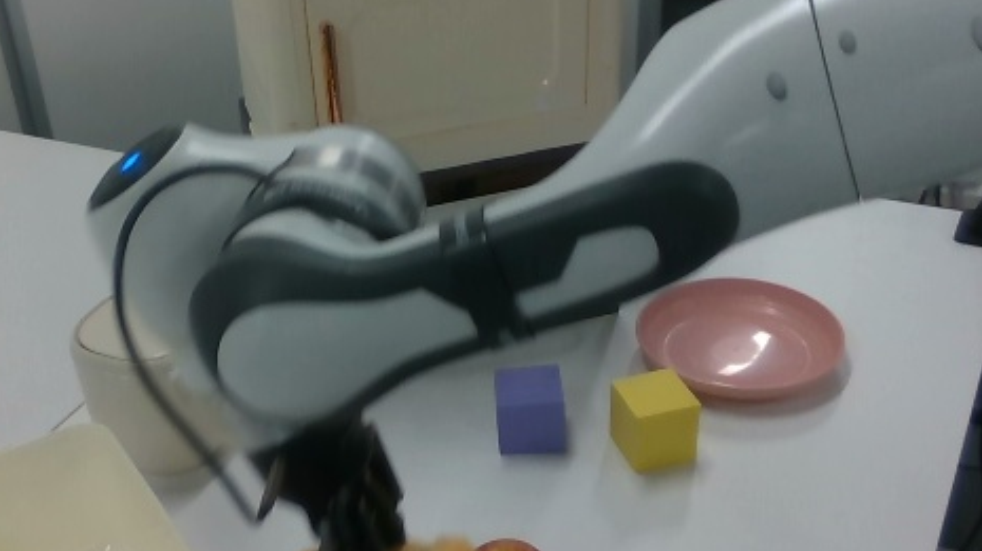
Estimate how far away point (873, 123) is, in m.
0.548
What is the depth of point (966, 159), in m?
0.560
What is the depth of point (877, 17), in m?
0.543
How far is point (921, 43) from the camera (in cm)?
53.6
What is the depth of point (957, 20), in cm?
53.2
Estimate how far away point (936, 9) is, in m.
0.535
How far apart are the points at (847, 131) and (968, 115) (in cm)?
4.8
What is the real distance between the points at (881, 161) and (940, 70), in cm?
4.5
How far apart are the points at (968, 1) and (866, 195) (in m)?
0.094
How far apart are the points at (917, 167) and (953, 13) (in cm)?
6.8
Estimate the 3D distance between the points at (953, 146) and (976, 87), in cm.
2.8
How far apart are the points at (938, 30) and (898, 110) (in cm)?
3.6
